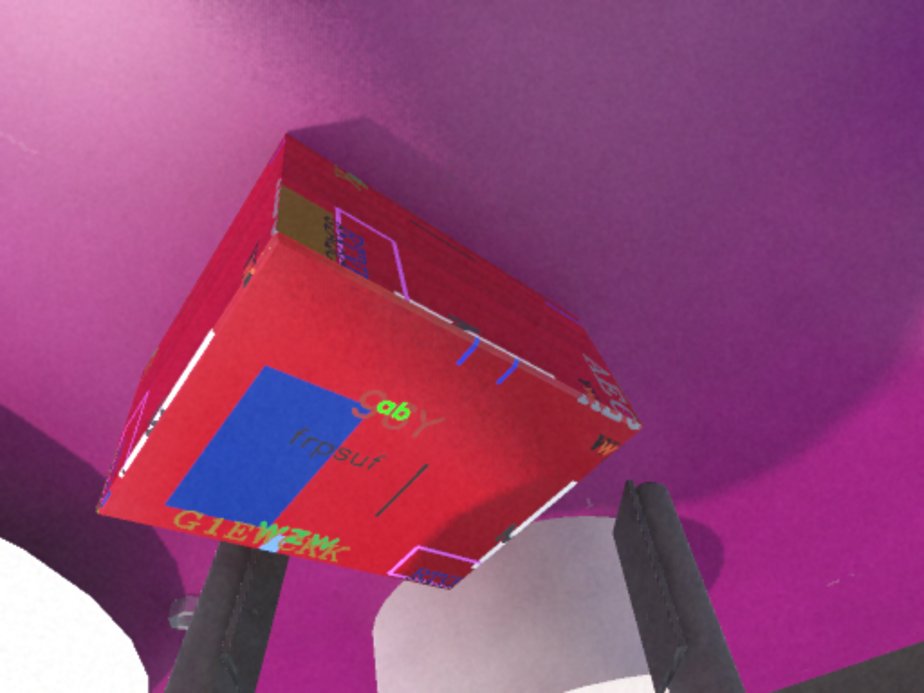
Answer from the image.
Could you tell me how far to the left or right the box at (360,390) is from the fingers?
=> Left by 1.3 centimetres.
distance from camera to the point at (661,441)?
=> ~16.6 centimetres.
In this image, how far are the gripper's fingertips from the point at (361,639)?
=> ~9.9 centimetres.
To center the gripper on the roll of tape at (520,621), go left or right?
=> Right.
